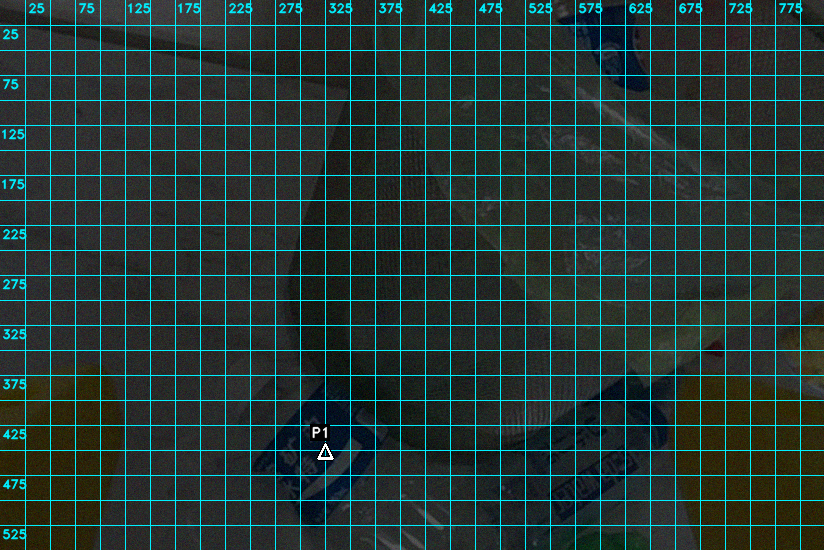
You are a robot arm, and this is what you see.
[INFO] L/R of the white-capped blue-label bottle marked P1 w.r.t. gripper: left
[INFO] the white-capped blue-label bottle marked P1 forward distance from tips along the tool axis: 0.155 metres
